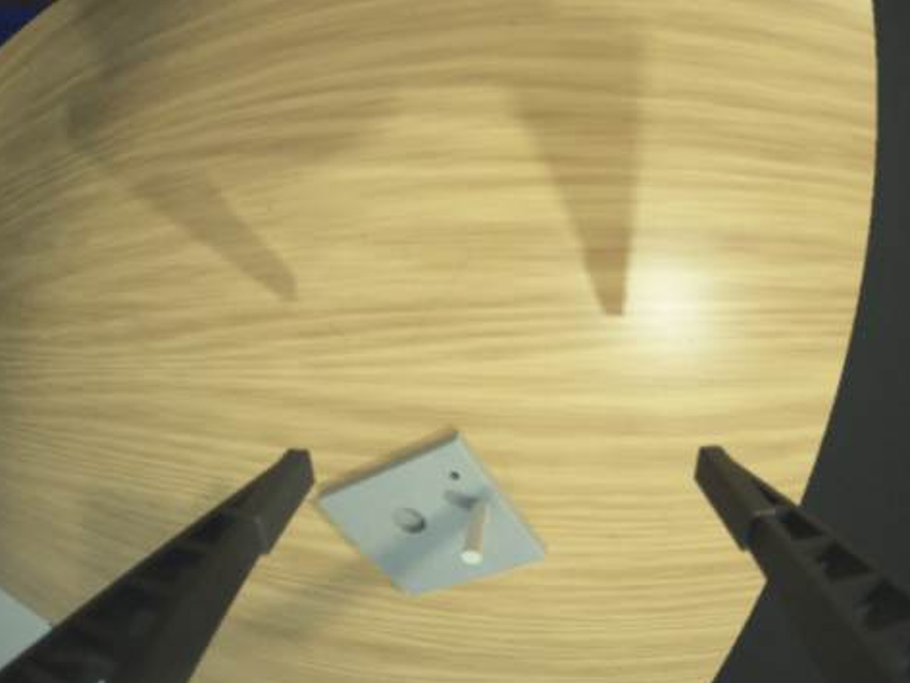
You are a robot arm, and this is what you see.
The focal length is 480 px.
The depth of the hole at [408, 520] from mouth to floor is 5 millimeters.
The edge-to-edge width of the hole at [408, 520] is 16 millimeters.
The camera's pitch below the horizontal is 64°.
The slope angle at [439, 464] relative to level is 1°.
